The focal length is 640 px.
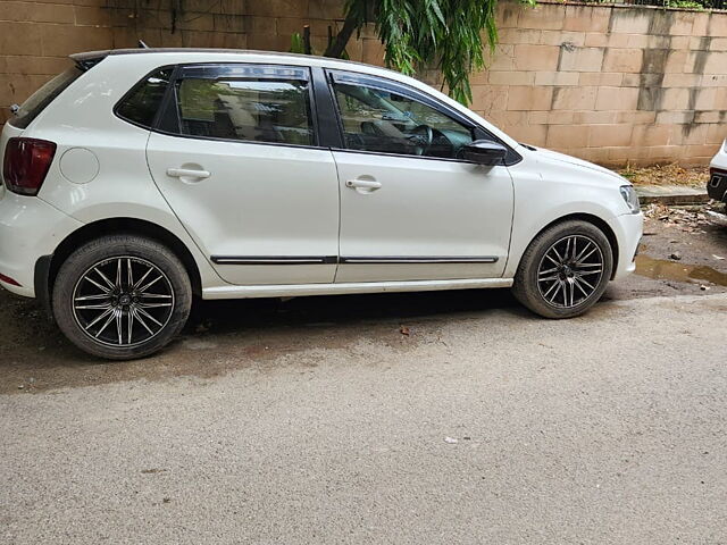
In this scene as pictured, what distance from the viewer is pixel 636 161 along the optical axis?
30.8 feet

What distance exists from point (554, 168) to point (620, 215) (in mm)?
648

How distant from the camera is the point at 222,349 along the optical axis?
13.6 feet

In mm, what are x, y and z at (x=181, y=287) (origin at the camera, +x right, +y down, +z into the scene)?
(-1102, 93, 3885)

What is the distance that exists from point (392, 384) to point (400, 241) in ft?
3.28

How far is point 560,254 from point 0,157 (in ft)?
12.3

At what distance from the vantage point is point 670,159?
9.58 m

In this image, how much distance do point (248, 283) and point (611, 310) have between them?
2856 mm

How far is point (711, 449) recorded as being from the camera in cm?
322

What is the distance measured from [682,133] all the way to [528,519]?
8.47 metres

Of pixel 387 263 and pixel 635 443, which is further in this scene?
pixel 387 263

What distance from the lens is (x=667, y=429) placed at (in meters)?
3.38

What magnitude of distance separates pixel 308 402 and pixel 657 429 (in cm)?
185

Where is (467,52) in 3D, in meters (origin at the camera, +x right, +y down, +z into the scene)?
(1.18, -2.50, 7.32)

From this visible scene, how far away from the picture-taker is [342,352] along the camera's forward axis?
416cm

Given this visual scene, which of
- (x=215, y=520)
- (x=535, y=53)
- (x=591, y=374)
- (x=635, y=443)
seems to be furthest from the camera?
(x=535, y=53)

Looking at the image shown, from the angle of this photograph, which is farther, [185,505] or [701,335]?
[701,335]

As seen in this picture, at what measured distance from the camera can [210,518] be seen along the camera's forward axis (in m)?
2.62

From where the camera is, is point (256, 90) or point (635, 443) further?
point (256, 90)

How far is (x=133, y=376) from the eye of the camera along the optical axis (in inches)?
147

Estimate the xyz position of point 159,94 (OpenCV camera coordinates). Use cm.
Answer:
(-120, -105, 379)

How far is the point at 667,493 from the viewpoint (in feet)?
9.45

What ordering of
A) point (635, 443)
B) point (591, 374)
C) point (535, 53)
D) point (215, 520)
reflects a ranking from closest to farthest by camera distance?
point (215, 520) → point (635, 443) → point (591, 374) → point (535, 53)
